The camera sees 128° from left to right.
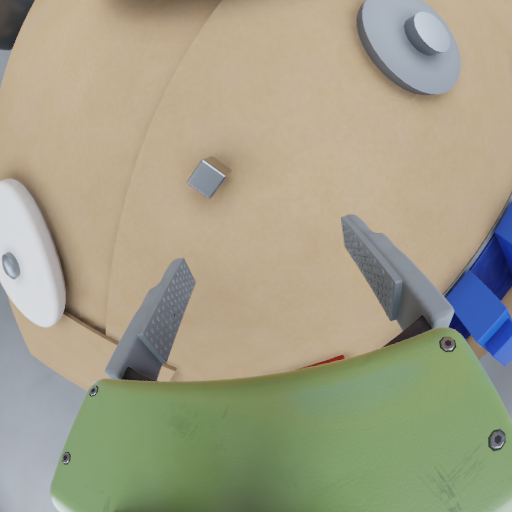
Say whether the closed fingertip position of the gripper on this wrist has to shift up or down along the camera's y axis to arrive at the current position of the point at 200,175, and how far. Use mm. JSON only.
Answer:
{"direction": "up", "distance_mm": 59}

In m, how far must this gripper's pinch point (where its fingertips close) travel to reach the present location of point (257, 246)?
0.086

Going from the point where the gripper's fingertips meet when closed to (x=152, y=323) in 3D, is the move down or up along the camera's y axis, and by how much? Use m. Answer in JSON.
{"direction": "down", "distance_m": 0.035}

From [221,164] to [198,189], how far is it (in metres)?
0.033

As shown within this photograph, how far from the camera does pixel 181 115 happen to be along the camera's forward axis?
0.554 ft

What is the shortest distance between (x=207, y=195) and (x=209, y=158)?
0.032m

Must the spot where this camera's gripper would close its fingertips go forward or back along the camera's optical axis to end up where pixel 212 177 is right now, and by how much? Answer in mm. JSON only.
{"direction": "forward", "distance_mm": 18}

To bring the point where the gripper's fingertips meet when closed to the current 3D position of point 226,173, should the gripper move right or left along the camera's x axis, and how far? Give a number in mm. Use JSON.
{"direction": "left", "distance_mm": 28}

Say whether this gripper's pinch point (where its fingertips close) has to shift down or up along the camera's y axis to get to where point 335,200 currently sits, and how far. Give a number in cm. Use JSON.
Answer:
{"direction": "up", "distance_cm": 5.1}

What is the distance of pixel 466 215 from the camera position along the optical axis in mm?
202

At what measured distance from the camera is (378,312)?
277 mm

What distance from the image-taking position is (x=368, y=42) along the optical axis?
11.8cm

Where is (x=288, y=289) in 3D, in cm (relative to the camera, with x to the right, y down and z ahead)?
(3.7, 3.8, 25.8)

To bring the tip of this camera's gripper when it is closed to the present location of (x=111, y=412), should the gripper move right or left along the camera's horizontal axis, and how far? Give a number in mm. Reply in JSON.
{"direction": "left", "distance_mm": 43}

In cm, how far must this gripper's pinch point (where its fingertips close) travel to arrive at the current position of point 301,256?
10.0

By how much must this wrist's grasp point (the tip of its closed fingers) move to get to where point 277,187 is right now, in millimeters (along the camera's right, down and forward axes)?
(15, -60, 56)

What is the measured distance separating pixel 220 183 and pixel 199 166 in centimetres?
2.1

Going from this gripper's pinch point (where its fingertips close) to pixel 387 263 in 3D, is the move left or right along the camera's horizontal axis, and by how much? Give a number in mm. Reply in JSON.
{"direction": "right", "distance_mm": 49}

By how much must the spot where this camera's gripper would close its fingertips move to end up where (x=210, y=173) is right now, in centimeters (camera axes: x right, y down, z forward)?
(-3.9, -6.0, 1.7)

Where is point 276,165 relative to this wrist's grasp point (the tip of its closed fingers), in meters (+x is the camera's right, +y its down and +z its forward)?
(0.014, -0.078, 0.046)
